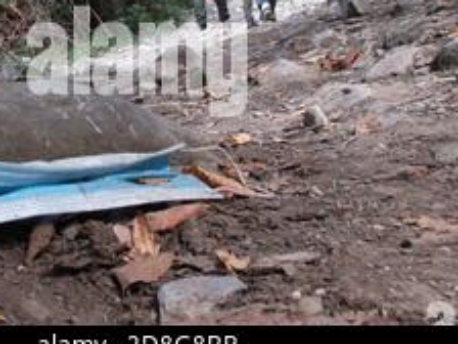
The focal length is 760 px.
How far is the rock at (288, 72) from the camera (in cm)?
461.3
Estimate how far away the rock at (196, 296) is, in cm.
178.8
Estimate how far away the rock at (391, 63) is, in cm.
401.2
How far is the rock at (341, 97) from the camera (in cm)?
364.1
